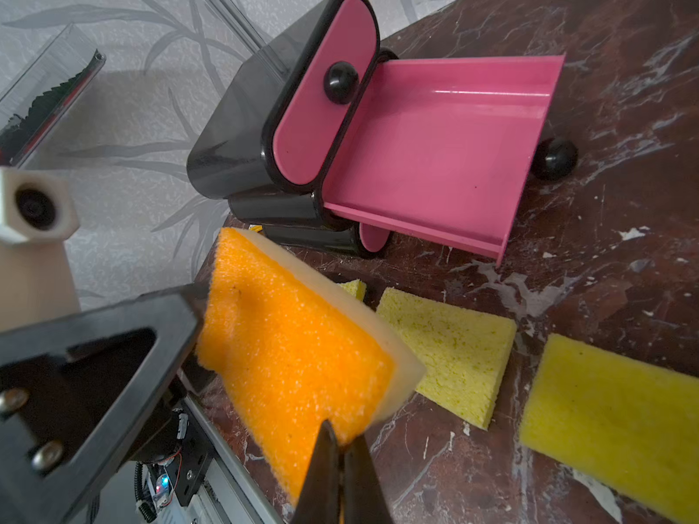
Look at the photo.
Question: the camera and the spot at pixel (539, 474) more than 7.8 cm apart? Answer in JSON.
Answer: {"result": true}

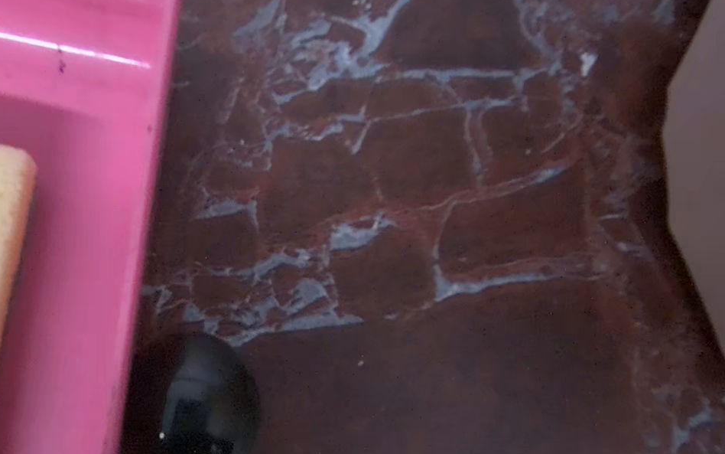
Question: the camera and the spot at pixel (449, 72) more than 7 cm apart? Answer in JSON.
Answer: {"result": true}

